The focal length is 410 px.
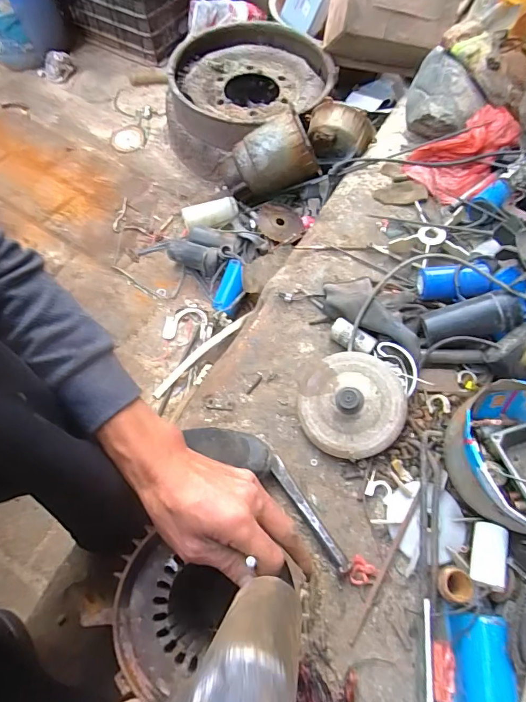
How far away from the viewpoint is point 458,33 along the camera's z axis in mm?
772

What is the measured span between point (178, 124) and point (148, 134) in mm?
176

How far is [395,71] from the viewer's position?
111.3 cm

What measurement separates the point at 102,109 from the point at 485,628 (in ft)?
4.717

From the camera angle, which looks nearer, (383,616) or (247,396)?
(383,616)

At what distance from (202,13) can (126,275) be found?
97.6cm

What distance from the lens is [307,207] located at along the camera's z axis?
0.956m

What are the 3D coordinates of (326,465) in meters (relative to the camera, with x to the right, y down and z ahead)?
(0.087, 0.156, 0.560)

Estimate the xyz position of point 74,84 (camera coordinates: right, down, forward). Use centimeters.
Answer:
(-57.4, -81.1, 125.0)

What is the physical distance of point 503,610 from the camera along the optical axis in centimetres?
46.2

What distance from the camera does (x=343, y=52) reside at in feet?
3.361

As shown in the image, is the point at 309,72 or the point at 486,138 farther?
the point at 309,72

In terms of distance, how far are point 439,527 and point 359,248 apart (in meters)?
0.458

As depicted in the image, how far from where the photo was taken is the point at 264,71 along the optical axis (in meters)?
1.093

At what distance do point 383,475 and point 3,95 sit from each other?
151.5cm

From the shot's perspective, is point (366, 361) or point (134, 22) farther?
point (134, 22)

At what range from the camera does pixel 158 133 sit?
114.2 centimetres

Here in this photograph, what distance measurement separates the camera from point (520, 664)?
1.376 ft

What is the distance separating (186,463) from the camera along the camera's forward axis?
1.143 feet

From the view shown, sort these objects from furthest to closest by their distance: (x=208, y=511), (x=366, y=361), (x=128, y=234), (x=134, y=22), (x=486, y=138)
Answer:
1. (x=134, y=22)
2. (x=128, y=234)
3. (x=486, y=138)
4. (x=366, y=361)
5. (x=208, y=511)

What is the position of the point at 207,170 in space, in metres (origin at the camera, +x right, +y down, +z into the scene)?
(-0.139, -0.455, 1.033)

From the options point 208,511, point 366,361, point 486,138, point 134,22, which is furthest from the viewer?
point 134,22

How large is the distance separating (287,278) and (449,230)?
11.21 inches
